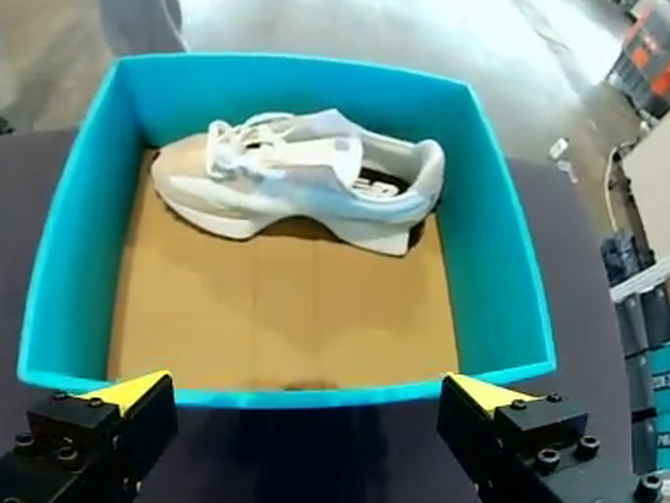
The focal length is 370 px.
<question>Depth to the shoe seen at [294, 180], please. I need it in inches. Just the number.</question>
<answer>12</answer>
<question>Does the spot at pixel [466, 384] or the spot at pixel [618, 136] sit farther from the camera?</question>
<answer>spot at pixel [618, 136]</answer>
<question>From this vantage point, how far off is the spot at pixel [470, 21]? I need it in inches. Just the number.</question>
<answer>95</answer>
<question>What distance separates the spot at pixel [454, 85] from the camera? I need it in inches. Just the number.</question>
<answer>14</answer>
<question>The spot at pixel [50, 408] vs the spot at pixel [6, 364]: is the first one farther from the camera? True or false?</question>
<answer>false</answer>
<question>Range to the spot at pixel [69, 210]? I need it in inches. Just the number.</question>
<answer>9</answer>
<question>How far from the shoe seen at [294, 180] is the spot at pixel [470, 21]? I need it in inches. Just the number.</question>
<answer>118</answer>
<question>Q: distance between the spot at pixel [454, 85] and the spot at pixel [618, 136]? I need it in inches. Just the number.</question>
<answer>119</answer>
